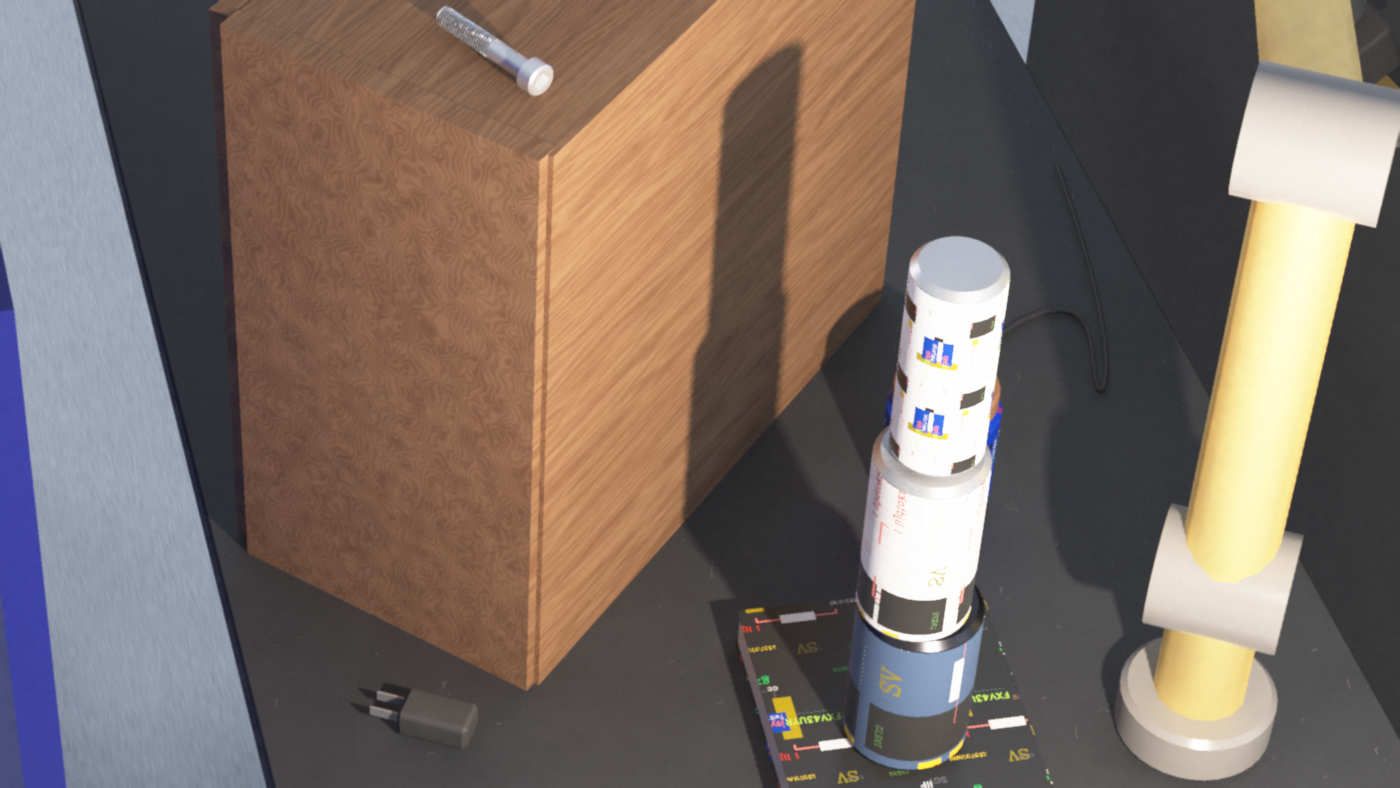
Report the depth value at the bolt at pixel 498,52.
a) 191 cm
b) 95 cm
=> a
Report the depth value at the surface at 1327,47.
a) 192 cm
b) 93 cm
c) 395 cm
d) 813 cm
=> a
Report the depth value at the charger at pixel 431,717.
a) 56 cm
b) 109 cm
c) 210 cm
d) 29 cm
=> c
Report the depth value at the can at pixel 920,546.
a) 195 cm
b) 125 cm
c) 303 cm
d) 81 cm
=> a
Report the depth value at the surface at 537,620.
a) 211 cm
b) 581 cm
c) 963 cm
d) 350 cm
=> a
Report the depth value at the surface at 485,571.
a) 595 cm
b) 210 cm
c) 353 cm
=> b
For the log: distance between the surface at 1327,47 and the bolt at pixel 498,52?
a) 89 cm
b) 45 cm
c) 23 cm
d) 12 cm
=> b
